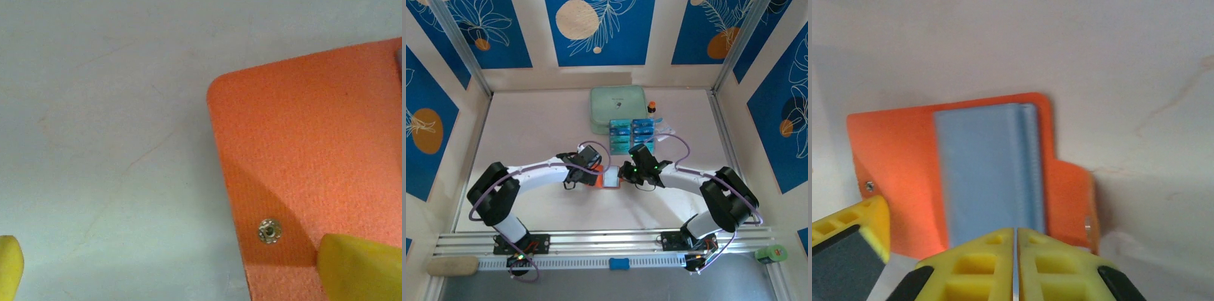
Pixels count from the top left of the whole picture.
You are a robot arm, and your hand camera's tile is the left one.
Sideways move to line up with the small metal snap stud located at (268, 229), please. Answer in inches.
right 1.3

